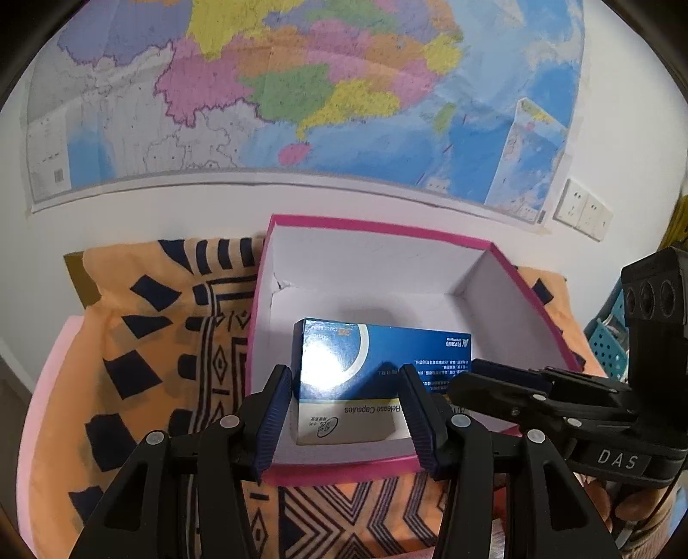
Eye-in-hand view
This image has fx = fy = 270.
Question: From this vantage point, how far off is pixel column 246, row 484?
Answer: Looks like 16.8 centimeters.

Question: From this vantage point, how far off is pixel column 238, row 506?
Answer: Looks like 4.4 centimeters.

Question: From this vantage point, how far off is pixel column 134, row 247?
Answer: Looks like 26.8 centimeters.

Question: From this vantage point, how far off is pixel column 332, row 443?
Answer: Looks like 10.8 centimeters.

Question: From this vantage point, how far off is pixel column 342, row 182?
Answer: Looks like 29.8 centimeters.

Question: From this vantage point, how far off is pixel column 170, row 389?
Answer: Looks like 21.3 centimeters.

